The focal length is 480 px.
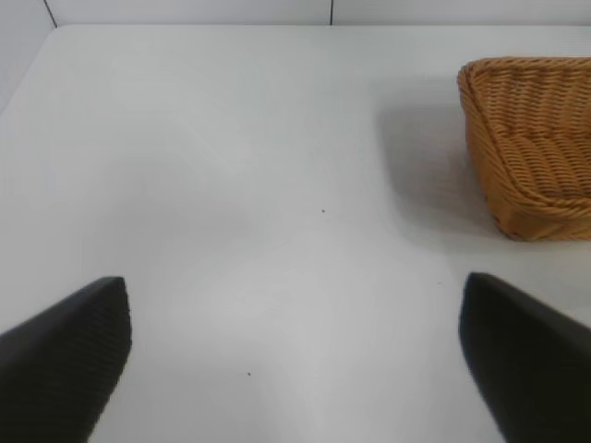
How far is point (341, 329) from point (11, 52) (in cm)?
50.5

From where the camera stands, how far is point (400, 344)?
1.248 ft

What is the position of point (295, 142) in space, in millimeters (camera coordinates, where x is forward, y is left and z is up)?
(527, 6, 74)

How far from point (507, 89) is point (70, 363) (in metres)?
0.512

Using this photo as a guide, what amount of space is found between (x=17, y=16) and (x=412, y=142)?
496mm

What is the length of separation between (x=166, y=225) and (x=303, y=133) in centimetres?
18.6

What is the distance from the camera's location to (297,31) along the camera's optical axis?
2.192 ft

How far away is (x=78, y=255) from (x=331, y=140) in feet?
0.915

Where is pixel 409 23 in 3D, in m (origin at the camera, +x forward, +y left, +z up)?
(0.692, -0.156, 0.268)

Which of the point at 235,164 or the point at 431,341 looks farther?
the point at 235,164

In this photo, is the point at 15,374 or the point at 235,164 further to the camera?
the point at 235,164

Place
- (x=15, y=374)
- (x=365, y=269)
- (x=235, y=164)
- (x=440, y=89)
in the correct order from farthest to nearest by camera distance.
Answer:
1. (x=440, y=89)
2. (x=235, y=164)
3. (x=365, y=269)
4. (x=15, y=374)

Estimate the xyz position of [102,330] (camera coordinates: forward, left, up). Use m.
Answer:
(0.108, 0.045, -0.027)

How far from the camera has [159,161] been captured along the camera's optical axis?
0.502 m

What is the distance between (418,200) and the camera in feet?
1.570

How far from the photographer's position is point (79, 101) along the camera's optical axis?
559 millimetres

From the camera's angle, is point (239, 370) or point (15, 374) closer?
point (15, 374)

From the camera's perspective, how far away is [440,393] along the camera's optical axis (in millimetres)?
356

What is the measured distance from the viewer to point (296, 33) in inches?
26.16

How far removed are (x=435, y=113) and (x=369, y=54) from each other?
13.5 centimetres

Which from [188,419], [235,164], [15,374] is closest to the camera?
[15,374]

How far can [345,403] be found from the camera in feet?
1.148

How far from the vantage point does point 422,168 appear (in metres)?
0.508
